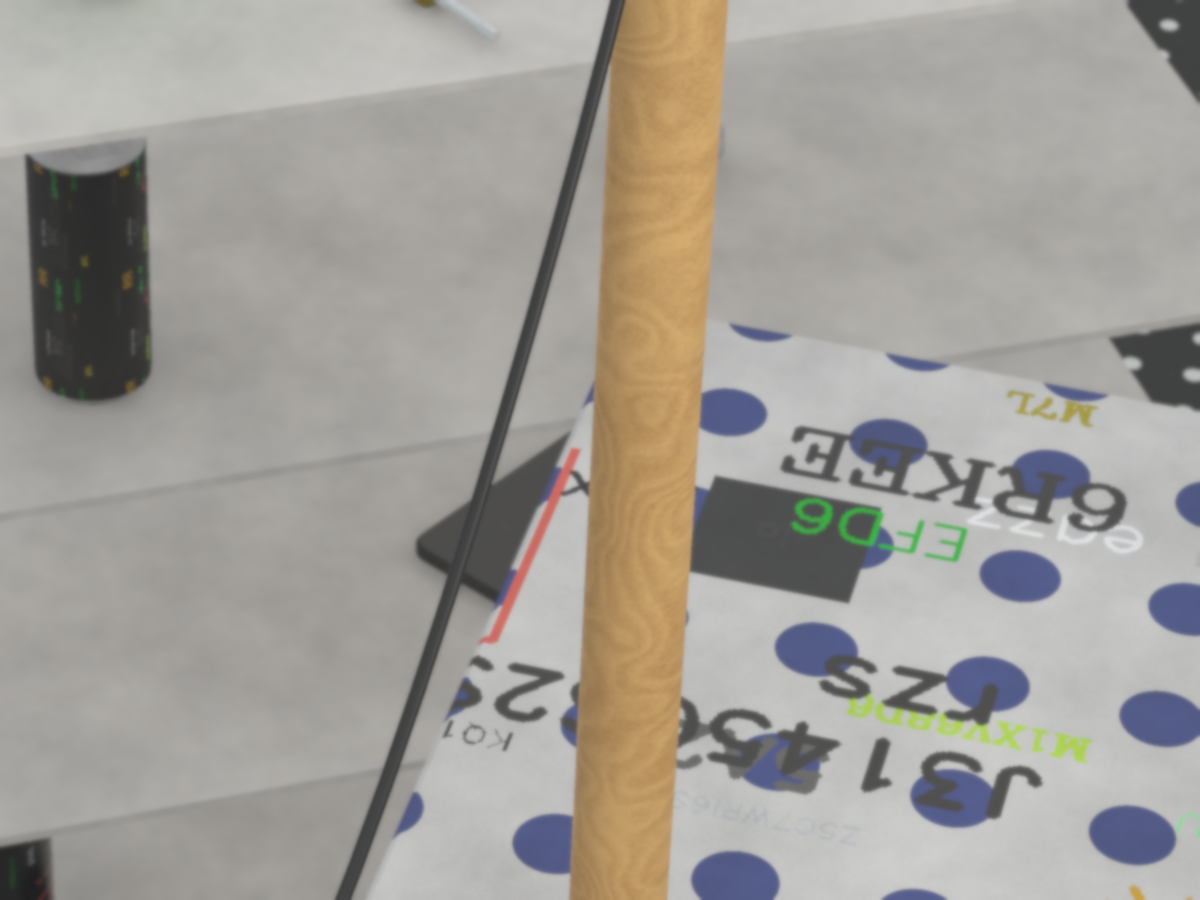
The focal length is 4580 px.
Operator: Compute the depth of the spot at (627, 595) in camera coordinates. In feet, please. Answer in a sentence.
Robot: The spot at (627, 595) sits about 3.9 feet away.
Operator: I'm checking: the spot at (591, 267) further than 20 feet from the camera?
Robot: no
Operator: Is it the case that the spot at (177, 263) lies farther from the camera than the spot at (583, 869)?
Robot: yes
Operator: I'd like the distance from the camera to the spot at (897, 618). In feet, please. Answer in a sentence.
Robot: It's about 4.8 feet away.
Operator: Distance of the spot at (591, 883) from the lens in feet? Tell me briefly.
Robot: Roughly 4.1 feet.
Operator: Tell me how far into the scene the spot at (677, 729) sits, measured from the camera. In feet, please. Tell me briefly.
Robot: Close to 4.0 feet.
